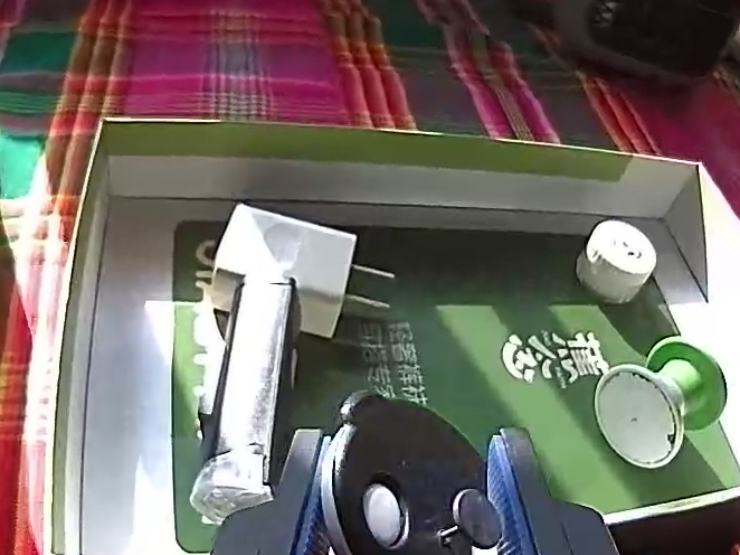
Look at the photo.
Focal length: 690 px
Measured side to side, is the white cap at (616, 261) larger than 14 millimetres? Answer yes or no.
Yes.

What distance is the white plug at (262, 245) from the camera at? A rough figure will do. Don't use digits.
Two hundred seven millimetres.

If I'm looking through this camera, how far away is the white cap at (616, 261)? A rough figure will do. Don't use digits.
Two hundred forty-seven millimetres.

